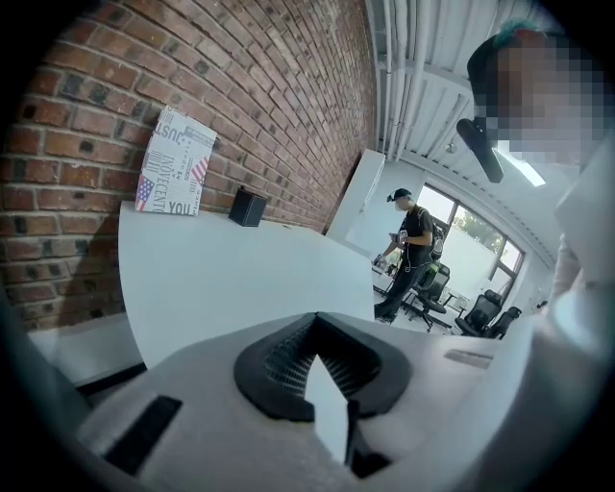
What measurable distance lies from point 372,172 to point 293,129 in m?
1.312

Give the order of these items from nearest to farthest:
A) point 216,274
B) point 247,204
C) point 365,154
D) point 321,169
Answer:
point 216,274 < point 247,204 < point 321,169 < point 365,154

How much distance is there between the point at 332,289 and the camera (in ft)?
1.176

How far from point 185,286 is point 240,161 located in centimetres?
51.4

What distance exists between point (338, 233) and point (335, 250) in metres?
0.909

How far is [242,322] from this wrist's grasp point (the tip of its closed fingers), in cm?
11.4

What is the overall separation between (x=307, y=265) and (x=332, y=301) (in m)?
0.159

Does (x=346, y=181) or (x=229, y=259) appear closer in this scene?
(x=229, y=259)

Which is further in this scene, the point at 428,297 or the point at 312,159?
the point at 428,297

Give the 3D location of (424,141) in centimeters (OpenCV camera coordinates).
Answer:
(200.4, -184.3, 190.0)

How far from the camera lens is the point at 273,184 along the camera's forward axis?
71.1 cm

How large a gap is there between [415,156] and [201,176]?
351.8cm

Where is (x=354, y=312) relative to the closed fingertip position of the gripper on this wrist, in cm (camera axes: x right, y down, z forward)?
(8.2, 9.9, 18.5)

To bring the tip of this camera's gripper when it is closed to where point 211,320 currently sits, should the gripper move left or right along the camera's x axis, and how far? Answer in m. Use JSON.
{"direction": "left", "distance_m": 0.123}

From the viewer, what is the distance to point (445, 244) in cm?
259.0

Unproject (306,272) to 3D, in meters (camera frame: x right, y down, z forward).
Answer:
(-0.019, 0.079, 0.390)

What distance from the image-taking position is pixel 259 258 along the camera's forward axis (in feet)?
1.111

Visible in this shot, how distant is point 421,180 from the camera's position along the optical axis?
2.435 meters

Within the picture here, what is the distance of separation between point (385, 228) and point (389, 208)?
0.419 meters

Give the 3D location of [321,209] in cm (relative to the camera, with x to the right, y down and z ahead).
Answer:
(8.8, -35.2, 148.1)

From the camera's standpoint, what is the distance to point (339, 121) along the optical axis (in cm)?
91.2

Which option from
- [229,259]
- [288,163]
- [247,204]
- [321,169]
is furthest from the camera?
[321,169]

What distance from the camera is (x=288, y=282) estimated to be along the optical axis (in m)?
0.301

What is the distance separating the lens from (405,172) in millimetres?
2522

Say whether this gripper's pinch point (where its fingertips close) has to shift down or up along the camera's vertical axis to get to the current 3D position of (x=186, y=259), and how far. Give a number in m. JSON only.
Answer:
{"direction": "up", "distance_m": 0.026}

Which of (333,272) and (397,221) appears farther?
(397,221)

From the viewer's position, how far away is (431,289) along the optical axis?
88.74 inches
